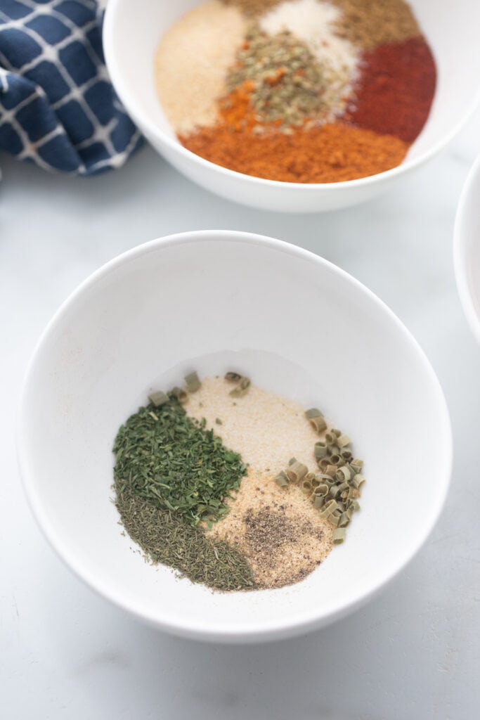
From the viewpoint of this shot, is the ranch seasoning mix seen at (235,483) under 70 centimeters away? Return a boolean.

True

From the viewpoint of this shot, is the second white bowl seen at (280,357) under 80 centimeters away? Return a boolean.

True

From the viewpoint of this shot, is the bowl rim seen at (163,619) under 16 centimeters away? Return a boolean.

False

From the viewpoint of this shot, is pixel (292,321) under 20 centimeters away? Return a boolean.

False

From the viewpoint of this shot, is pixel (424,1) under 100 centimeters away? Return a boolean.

True

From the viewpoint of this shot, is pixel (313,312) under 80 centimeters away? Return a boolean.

True

